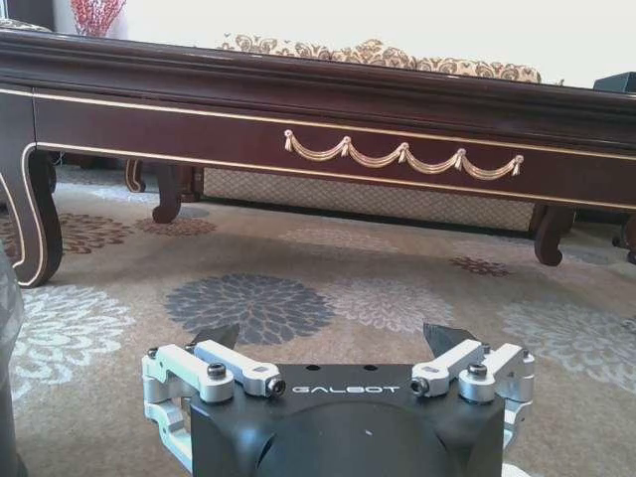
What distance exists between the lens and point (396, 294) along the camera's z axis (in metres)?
1.040

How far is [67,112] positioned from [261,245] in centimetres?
72.3

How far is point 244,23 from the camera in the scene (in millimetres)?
2613

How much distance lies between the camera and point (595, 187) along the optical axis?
0.746 meters

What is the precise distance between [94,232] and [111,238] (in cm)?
10.2

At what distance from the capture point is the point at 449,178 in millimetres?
755

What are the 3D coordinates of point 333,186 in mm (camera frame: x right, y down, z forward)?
(100, -271, 1923)

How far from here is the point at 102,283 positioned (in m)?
0.912

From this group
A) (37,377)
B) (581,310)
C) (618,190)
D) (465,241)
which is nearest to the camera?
(37,377)

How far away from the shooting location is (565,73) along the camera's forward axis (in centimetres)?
259.1

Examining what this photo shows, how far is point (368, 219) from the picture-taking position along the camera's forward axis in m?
2.005

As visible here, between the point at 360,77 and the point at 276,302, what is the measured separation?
1.698 ft

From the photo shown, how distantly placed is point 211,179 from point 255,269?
3.187 feet

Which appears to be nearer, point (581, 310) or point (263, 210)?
point (581, 310)

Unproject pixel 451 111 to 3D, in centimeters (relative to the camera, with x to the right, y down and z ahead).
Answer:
(25.5, -23.9, 71.4)

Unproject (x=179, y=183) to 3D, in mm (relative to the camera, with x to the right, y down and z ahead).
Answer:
(-534, -231, 1553)

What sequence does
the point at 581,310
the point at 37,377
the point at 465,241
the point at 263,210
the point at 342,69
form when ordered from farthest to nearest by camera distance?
the point at 263,210, the point at 465,241, the point at 581,310, the point at 342,69, the point at 37,377

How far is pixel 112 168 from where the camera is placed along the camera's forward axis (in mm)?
2764

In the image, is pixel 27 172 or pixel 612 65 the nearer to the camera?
pixel 27 172

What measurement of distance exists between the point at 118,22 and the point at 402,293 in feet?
9.119

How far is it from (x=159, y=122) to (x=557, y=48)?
2.841 meters

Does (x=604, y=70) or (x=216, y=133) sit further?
(x=604, y=70)

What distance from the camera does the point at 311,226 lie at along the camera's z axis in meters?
1.735
